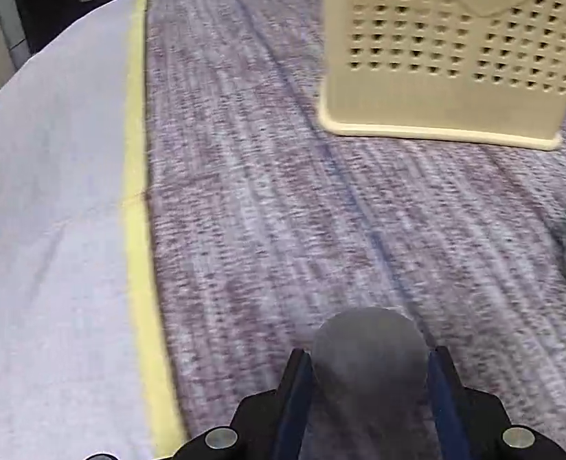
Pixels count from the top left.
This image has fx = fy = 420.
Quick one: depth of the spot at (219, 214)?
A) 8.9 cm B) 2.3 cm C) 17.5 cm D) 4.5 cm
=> C
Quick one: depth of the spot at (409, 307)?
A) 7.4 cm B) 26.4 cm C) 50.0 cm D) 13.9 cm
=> D
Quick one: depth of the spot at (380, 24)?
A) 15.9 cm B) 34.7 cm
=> A
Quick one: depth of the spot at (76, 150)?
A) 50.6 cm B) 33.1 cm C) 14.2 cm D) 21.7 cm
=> D
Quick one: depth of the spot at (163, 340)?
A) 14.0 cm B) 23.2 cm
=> A
